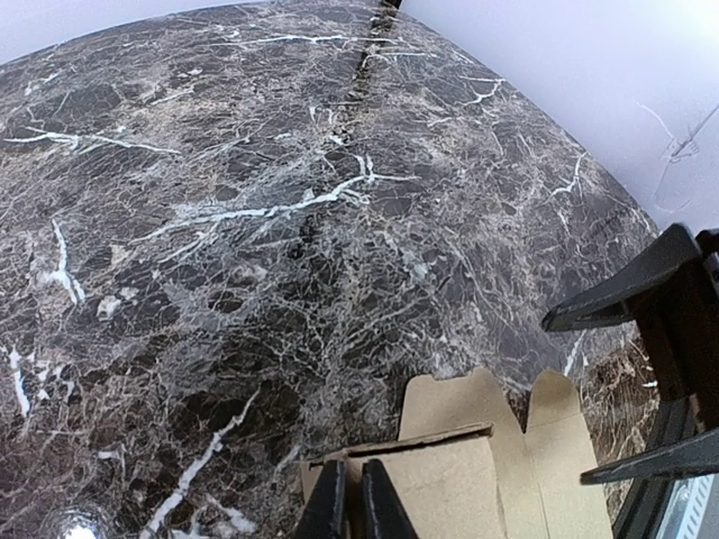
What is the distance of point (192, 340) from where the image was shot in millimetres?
195

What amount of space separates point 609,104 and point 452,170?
0.40 metres

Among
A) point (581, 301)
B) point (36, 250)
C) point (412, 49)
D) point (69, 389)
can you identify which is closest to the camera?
point (581, 301)

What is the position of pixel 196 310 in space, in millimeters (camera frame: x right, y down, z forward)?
(-87, 22, 205)

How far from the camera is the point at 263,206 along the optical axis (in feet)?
0.84

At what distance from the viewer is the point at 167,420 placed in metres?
0.17

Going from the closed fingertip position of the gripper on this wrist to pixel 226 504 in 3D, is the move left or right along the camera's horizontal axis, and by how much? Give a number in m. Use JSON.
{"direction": "left", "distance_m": 0.062}

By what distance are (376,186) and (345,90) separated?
14.0cm

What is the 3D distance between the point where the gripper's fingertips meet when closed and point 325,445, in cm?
10.1

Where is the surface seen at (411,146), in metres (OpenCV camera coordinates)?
(0.057, -0.116, 0.344)

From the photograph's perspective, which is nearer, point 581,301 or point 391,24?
point 581,301

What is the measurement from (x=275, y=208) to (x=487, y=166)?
226 millimetres

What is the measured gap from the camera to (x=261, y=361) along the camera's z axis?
0.658 ft

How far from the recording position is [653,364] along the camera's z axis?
0.16 m

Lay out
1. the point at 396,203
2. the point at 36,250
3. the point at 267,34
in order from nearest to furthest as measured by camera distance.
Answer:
the point at 36,250
the point at 396,203
the point at 267,34

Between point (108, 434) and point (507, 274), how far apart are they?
290 millimetres

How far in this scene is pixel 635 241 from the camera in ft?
1.29

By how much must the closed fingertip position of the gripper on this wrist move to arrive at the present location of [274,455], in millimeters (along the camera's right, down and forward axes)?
(-40, 38, 83)

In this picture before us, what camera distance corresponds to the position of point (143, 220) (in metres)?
0.22

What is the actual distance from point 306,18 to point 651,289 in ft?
1.72

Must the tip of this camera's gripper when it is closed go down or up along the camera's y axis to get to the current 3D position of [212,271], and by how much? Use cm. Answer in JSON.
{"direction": "up", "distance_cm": 5.4}

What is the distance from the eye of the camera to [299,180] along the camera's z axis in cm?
28.0

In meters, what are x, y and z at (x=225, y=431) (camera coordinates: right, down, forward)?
(-0.063, 0.080, 0.175)

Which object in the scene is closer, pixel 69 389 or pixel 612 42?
pixel 69 389

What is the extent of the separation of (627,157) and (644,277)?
0.54 metres

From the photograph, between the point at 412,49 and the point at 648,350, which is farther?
the point at 412,49

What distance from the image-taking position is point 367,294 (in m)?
0.24
